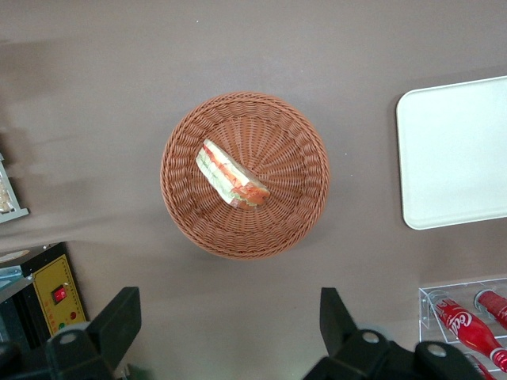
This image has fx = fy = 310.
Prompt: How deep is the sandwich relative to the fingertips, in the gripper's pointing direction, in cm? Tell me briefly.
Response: 32.7cm ahead.

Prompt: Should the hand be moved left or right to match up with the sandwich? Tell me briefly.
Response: Left!

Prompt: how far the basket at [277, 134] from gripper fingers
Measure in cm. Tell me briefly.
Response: About 43.4cm straight-line.

